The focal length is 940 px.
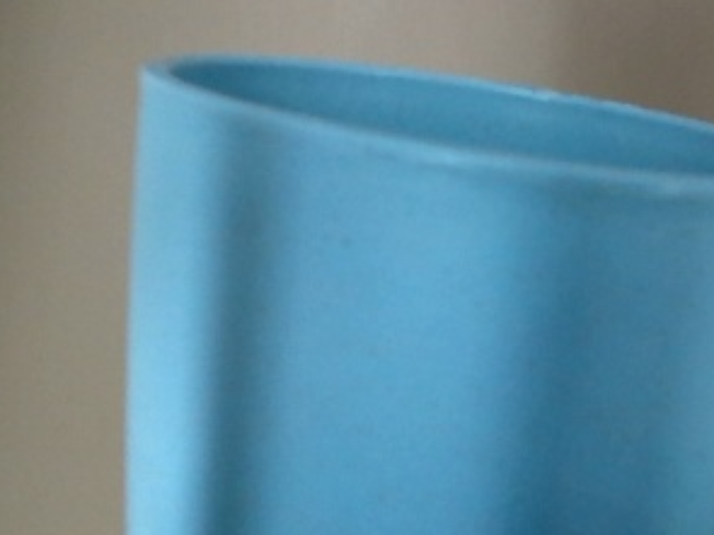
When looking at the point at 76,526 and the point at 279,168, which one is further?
the point at 76,526

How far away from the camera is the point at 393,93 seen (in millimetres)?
148

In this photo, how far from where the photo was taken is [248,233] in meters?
0.08

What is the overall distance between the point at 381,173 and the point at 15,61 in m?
0.47

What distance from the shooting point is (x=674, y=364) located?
8.8 cm

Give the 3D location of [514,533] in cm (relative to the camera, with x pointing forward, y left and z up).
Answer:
(8.8, -1.5, -2.4)

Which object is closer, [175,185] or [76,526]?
[175,185]

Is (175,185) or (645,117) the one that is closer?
(175,185)

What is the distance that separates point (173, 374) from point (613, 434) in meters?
0.04

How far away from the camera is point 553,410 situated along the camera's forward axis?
8.4 centimetres

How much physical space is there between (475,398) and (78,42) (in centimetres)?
46.1

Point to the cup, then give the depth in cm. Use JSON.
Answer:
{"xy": [456, 417], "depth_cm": 8.3}

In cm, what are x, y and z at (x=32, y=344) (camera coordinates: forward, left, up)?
(53.3, 16.9, -3.9)

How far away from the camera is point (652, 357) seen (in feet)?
0.28

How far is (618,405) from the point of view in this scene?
8.6 cm

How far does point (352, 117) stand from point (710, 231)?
0.08 m

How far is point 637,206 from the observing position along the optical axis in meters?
0.08

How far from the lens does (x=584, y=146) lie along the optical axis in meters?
0.15
